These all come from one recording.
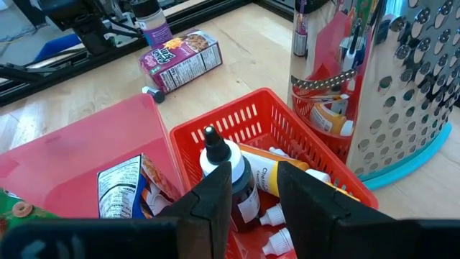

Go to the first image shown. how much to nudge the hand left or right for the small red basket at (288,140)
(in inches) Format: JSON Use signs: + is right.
{"right_in": 1.8}
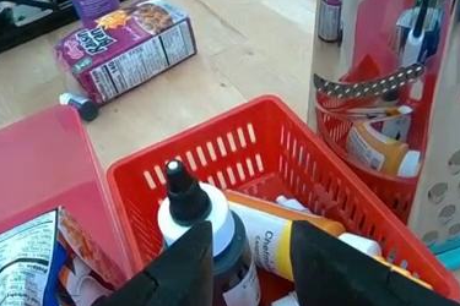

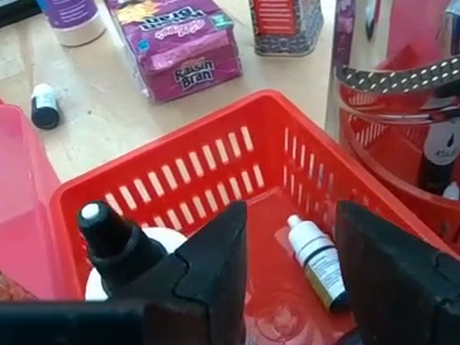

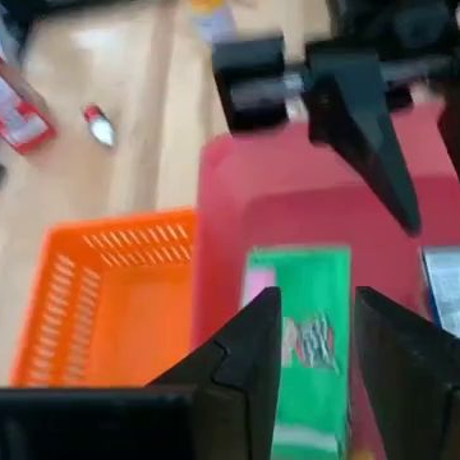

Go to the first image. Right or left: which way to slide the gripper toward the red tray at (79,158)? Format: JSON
{"estimate": "left"}
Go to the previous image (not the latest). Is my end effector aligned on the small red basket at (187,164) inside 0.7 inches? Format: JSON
{"estimate": false}
